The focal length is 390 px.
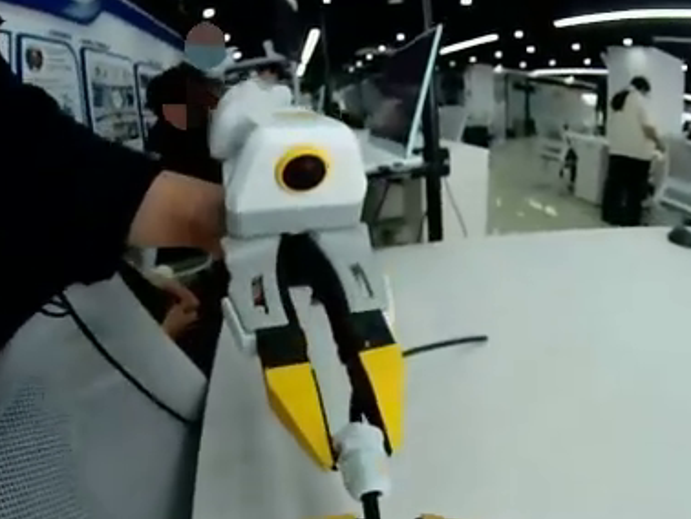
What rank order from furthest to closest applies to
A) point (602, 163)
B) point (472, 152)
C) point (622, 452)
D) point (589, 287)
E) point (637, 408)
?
point (602, 163) → point (472, 152) → point (589, 287) → point (637, 408) → point (622, 452)

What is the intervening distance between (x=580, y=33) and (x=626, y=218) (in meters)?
3.536

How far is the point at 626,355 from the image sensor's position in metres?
0.333

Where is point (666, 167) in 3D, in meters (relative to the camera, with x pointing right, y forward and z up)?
(2.354, 2.117, 0.837)

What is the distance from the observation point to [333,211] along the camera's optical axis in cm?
20.6

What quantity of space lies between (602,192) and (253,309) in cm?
419.1

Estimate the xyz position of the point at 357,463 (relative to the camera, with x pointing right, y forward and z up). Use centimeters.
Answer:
(0.4, 13.6, -7.9)

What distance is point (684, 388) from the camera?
0.267 meters

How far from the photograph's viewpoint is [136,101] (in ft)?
9.223

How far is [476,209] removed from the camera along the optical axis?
7.146ft

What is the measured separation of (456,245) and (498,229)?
2.593m

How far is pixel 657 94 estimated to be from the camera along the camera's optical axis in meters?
3.748

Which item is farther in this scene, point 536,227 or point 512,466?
point 536,227

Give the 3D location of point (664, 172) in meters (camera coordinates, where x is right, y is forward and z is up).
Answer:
(2.358, 2.148, 0.798)

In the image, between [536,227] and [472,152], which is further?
[536,227]

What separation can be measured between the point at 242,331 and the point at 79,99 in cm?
272.2

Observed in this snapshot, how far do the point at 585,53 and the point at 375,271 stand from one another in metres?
6.553

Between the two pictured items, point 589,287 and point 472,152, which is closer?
point 589,287

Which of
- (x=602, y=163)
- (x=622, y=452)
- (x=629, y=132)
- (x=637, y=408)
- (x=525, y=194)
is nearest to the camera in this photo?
(x=622, y=452)

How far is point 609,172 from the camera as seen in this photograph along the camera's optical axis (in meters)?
3.013

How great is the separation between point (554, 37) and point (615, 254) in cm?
585.8

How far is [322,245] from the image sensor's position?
0.213 m

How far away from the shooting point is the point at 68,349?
0.233m
